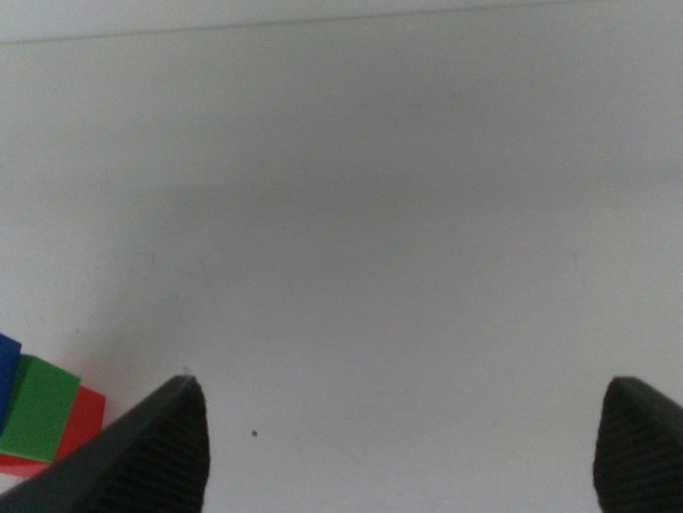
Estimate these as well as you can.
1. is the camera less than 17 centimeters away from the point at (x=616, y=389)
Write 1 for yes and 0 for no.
1
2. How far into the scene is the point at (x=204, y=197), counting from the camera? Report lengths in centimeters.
52.3 centimeters
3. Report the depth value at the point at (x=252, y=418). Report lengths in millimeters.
437 millimeters
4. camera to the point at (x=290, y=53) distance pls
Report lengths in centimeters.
57.8 centimeters
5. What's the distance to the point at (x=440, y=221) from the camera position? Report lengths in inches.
19.0 inches
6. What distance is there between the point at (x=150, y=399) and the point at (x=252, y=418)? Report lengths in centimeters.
34.3 centimeters
